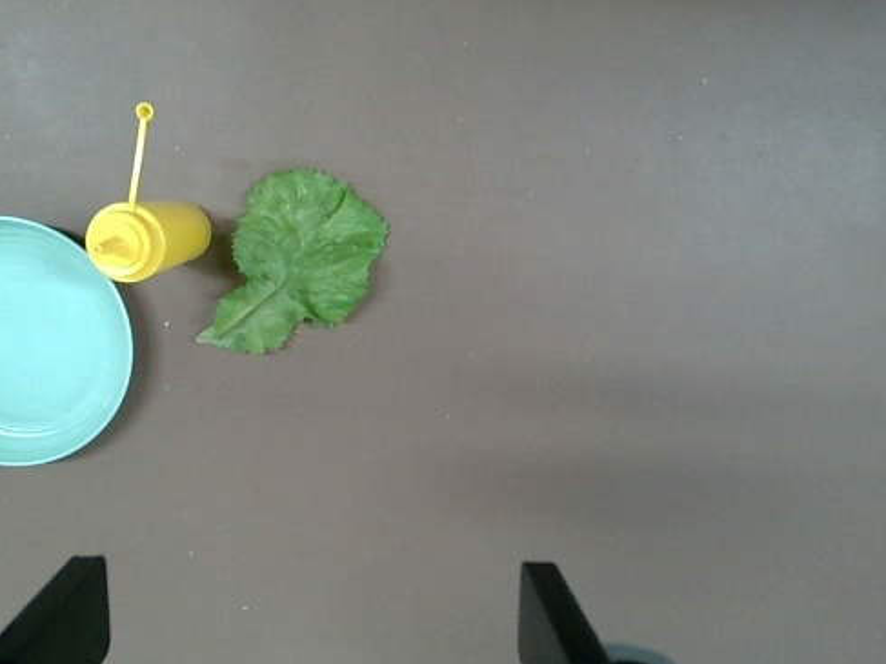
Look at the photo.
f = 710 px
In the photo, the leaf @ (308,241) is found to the left of the gripper.
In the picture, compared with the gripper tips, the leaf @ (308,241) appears higher.
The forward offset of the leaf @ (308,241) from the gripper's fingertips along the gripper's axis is 39.1 centimeters.
